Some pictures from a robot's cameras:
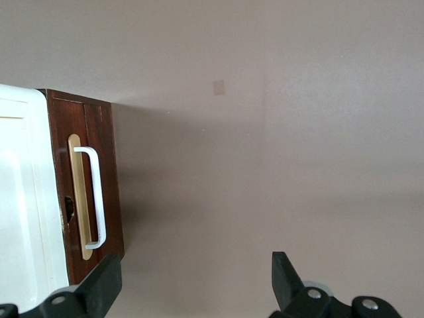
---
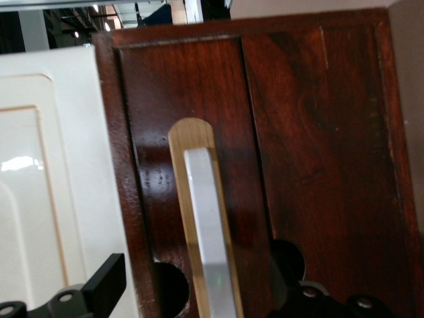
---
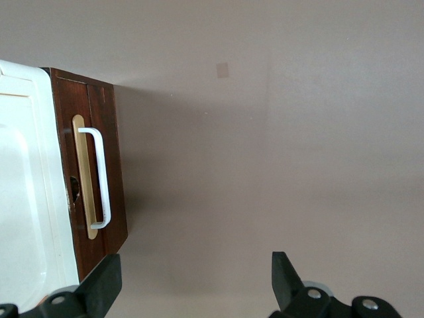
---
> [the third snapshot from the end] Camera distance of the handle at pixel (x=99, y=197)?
roughly 417 millimetres
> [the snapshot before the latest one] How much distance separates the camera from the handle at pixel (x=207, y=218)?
roughly 135 millimetres
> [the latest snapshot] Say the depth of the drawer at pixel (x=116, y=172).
roughly 542 millimetres
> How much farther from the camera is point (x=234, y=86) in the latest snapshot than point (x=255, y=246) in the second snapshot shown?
370 millimetres
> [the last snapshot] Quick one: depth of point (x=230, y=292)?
roughly 638 millimetres
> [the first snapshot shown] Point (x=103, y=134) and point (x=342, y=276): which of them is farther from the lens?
point (x=342, y=276)
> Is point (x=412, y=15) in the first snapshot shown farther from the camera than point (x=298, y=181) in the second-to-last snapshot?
yes
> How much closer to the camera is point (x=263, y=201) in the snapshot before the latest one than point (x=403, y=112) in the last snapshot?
378 millimetres
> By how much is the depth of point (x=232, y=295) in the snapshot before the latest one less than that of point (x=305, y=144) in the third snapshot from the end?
417 millimetres
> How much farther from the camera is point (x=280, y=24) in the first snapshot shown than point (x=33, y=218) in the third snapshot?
212 millimetres
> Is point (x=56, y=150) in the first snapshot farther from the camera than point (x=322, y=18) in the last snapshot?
no
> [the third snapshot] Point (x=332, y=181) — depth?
roughly 578 millimetres
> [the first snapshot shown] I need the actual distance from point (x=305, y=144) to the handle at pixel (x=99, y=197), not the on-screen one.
roughly 421 millimetres
